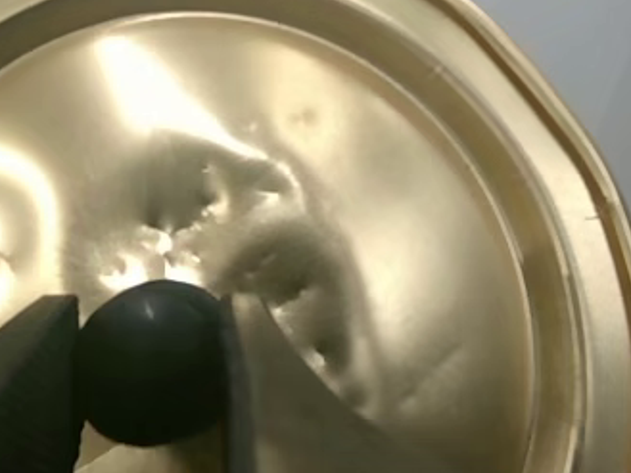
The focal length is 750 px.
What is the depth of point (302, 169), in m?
0.142
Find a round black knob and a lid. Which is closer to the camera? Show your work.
Round black knob: pixel (150, 362), depth ~ 11.8 cm
Lid: pixel (223, 100), depth ~ 14.5 cm
Comparison: 11.8 < 14.5
Answer: round black knob
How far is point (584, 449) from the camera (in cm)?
12.6
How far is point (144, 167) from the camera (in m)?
0.143
